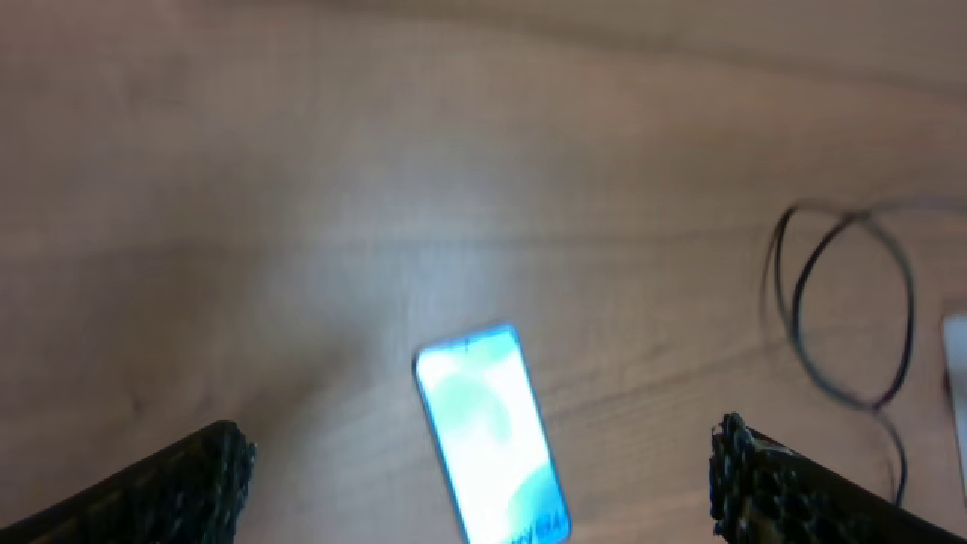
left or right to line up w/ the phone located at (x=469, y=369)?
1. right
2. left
2.
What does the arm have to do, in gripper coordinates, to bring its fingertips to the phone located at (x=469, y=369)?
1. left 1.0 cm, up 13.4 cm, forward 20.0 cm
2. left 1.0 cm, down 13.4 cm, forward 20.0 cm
2.
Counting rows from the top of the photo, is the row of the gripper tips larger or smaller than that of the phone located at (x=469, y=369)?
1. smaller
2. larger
2.
